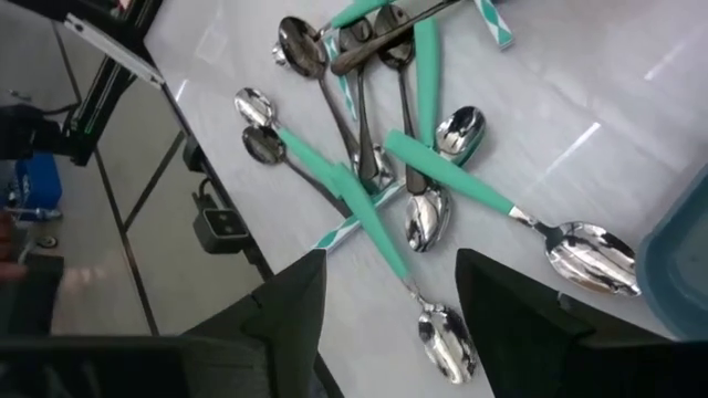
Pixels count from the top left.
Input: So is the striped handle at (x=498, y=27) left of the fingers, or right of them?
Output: right
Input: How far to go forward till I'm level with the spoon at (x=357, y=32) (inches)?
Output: 10.8
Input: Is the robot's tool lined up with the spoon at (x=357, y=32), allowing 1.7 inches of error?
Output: no
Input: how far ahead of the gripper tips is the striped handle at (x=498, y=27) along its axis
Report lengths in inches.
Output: 7.9
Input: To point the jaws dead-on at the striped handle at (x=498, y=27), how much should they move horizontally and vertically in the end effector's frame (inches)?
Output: right by 3.8 / up by 3.3
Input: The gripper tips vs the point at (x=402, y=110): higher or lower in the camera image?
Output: lower
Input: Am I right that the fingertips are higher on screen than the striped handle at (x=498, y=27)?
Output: no
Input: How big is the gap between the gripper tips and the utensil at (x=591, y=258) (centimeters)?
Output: 17.5
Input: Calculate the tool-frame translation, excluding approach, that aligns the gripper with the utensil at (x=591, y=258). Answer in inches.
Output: right by 5.3 / down by 2.1
